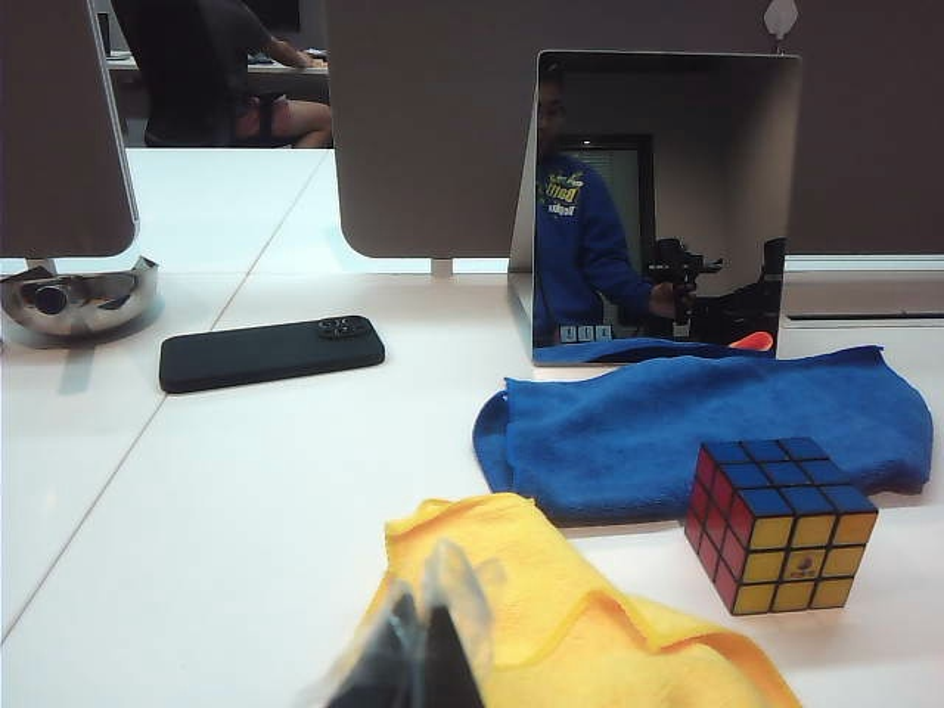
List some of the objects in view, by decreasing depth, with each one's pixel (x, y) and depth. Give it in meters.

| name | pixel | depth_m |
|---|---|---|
| computer monitor | [65, 189] | 0.627 |
| computer monitor | [431, 102] | 0.621 |
| blue cloth | [623, 350] | 0.534 |
| blue cloth | [581, 252] | 0.520 |
| rectangular mirror | [664, 180] | 0.515 |
| black smartphone | [219, 359] | 0.506 |
| blue cloth | [621, 444] | 0.412 |
| rubik's cube | [775, 525] | 0.286 |
| yellow cloth | [564, 636] | 0.266 |

